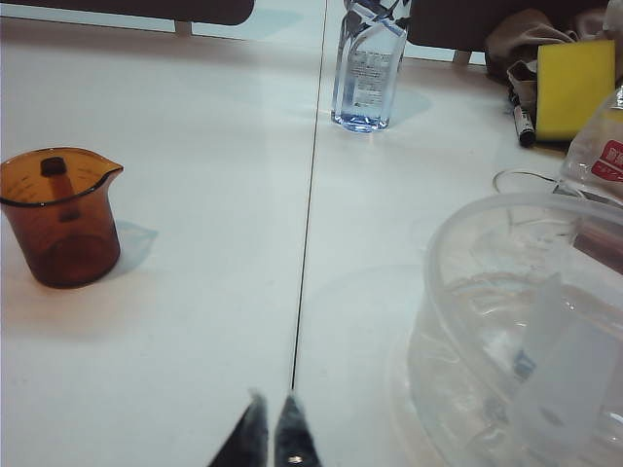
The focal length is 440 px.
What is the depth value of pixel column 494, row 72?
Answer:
23.9 in
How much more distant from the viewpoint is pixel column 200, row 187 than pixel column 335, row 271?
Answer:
2.4 in
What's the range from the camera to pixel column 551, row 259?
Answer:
10.4 in
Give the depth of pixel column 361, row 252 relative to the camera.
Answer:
11.9 in
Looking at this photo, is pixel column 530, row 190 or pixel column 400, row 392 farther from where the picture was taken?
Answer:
Pixel column 530, row 190
